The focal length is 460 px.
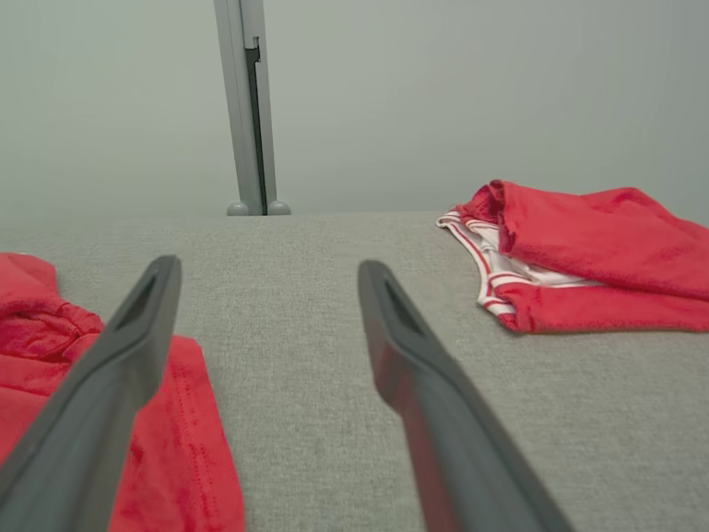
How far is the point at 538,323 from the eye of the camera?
0.304 meters

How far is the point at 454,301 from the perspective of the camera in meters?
0.333

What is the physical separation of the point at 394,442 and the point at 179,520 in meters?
0.108

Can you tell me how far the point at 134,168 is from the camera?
697 mm

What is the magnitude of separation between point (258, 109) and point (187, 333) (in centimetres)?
48.6

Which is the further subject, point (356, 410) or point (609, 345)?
point (609, 345)

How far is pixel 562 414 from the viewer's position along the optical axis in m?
0.258

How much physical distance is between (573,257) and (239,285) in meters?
0.236

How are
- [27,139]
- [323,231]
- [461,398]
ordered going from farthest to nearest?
[27,139] → [323,231] → [461,398]

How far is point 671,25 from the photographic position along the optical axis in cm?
63.4

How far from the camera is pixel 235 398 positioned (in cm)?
24.8

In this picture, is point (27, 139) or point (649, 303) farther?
point (27, 139)

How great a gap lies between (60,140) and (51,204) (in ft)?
0.426

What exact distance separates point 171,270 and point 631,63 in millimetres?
751

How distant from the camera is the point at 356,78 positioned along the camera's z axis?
64.7 centimetres

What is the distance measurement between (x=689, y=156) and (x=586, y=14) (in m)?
0.276

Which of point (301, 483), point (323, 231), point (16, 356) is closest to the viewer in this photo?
point (301, 483)

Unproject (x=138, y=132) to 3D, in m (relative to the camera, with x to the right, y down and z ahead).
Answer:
(-0.343, -0.215, 0.664)

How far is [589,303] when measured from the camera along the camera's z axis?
322 millimetres

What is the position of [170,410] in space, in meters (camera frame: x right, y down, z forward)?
(-0.090, 0.071, 0.212)

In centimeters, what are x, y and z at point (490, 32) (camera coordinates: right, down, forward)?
(18.0, -31.4, 62.6)

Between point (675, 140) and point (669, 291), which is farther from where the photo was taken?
point (675, 140)

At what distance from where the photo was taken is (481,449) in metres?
0.069
